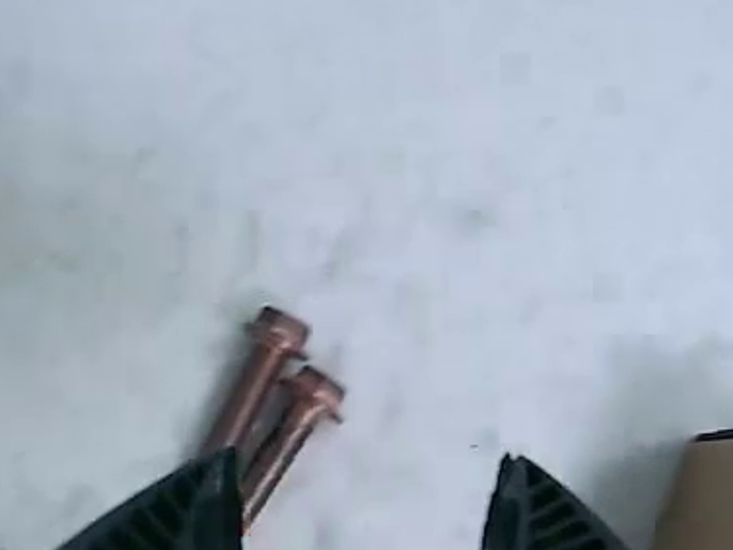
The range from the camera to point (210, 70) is 265 millimetres.
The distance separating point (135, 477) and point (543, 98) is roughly 168 millimetres.
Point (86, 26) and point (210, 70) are 39 millimetres apart.
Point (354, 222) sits 261 millimetres from the camera.
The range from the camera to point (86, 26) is 262 millimetres.
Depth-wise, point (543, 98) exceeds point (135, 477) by 47 millimetres.
